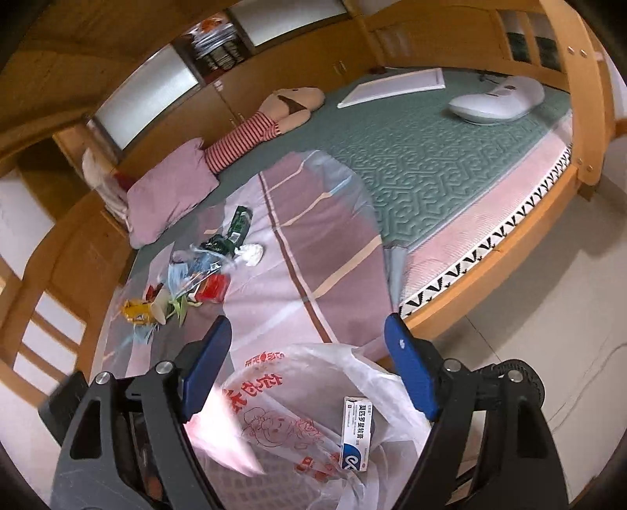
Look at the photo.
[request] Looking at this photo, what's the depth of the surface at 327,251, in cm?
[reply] 38cm
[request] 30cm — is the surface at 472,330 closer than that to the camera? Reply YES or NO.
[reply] NO
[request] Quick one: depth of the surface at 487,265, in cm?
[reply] 27cm
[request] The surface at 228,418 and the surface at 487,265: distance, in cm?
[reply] 41cm
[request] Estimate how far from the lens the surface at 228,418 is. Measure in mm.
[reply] 252mm
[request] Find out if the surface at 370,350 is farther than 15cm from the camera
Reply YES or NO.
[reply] YES
